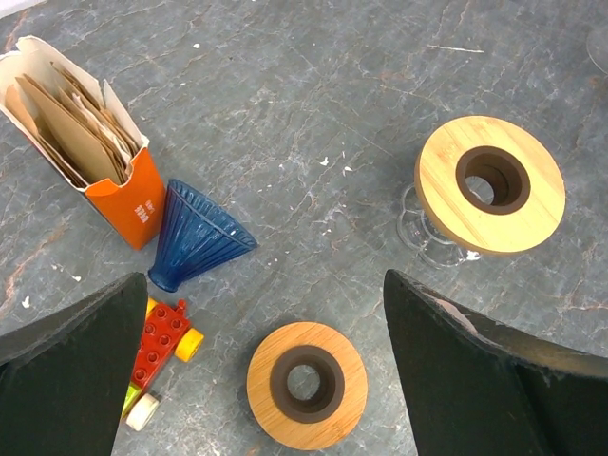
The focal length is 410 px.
If the hand keeps moving straight where it points, how far until the fingertips are level with the blue ribbed cone?
Depth-wise, along the approach, the blue ribbed cone lies in front of the fingers by 0.122 m.
Relative to the gripper, how far over to the left or right is the round wooden collar @ (479, 146)?
For the fingers to line up with the round wooden collar @ (479, 146), the hand should shift 0.177 m right.
How far away does the round wooden collar @ (479, 146) sit from the point where this was shot?
The distance from the camera to the round wooden collar @ (479, 146) is 0.337 m.
How far to the left or right of where the gripper is pointing is the blue ribbed cone?
The side-to-side move that centers the gripper on the blue ribbed cone is 0.048 m left.
